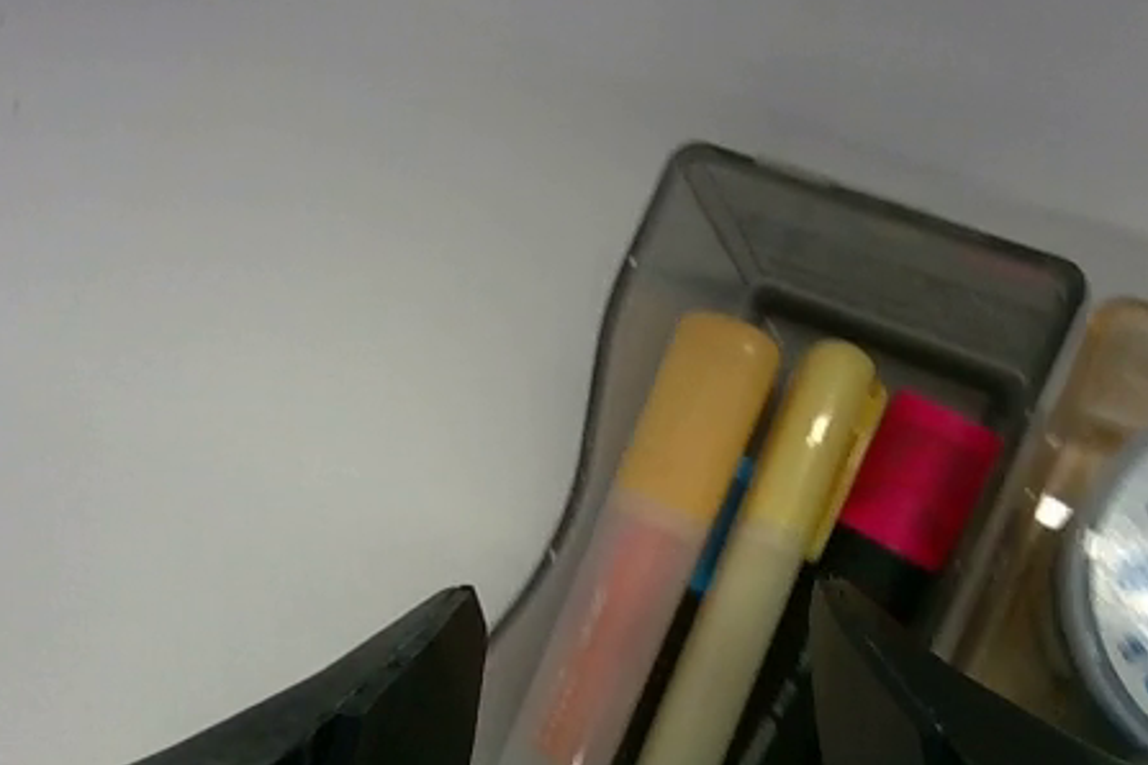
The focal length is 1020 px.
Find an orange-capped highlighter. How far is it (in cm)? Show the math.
Position in the image: (717, 365)
Edge pixels: (583, 558), (678, 598)
Span in pixels = sqrt((678 - 583)^2 + (598 - 558)^2) = 103 px
True span: about 2.2 cm
Distance from the camera = focal length * true span / span in pixels = 1020 * 2.2 / 103 = 21.8 cm
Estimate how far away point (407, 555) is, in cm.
26.8
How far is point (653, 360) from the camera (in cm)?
21.7
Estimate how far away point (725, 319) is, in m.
0.22
